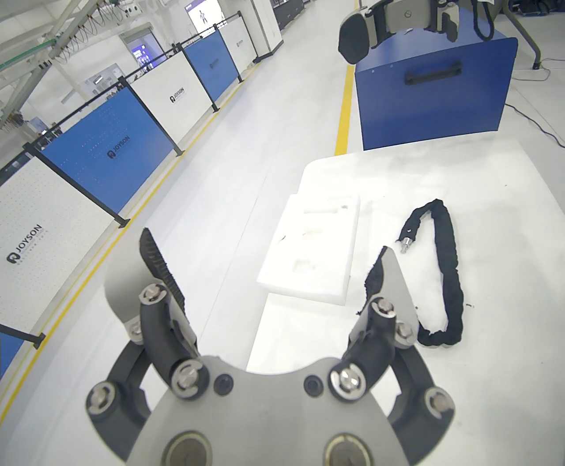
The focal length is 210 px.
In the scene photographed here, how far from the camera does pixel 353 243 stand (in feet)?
1.623

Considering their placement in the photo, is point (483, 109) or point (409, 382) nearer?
point (409, 382)

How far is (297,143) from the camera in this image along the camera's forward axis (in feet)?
6.947

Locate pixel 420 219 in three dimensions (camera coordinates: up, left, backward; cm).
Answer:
(4.1, -34.7, -47.7)

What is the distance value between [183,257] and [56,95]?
4.806m

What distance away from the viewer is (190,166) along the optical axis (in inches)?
113.53

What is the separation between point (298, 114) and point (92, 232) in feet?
9.094

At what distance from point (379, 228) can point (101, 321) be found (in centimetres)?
208.7

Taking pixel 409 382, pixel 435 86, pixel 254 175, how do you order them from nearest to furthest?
pixel 409 382 → pixel 435 86 → pixel 254 175

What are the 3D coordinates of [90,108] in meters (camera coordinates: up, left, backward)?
(1.579, 2.216, -2.439)

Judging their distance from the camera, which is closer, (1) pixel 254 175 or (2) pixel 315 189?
(2) pixel 315 189

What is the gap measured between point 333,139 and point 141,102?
8.712 ft

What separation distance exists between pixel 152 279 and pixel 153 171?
344.1 cm

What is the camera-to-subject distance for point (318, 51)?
3.819 m

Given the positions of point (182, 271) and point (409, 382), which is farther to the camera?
point (182, 271)

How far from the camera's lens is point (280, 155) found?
2099mm

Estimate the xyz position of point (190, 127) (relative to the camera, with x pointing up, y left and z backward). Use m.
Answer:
(1.870, 1.363, -3.566)

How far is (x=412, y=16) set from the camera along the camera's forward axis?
0.239 m

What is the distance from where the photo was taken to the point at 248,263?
1414 mm

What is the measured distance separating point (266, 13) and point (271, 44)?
64.1 centimetres

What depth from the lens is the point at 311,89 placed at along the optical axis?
2.815 m

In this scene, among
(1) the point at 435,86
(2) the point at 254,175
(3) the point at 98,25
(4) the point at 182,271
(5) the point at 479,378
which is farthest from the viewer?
(3) the point at 98,25

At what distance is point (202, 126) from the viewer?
3754 millimetres
